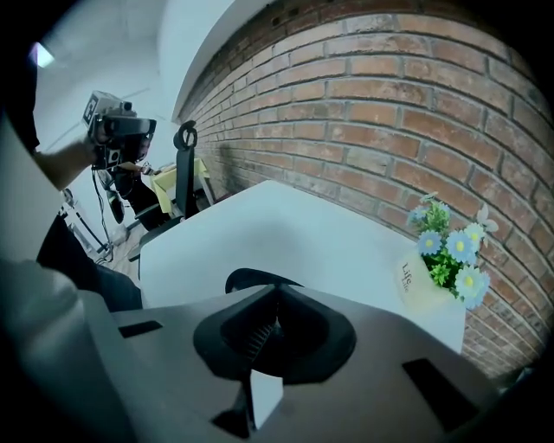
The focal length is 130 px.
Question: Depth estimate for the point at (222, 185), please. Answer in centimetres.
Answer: 123.6cm.

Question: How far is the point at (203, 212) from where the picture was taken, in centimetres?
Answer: 44.2cm.

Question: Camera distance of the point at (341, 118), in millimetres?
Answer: 266mm.

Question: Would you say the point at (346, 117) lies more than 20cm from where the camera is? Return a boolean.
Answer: True

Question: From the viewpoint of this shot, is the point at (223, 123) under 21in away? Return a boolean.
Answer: False

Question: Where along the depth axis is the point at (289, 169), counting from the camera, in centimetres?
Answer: 49.6cm.

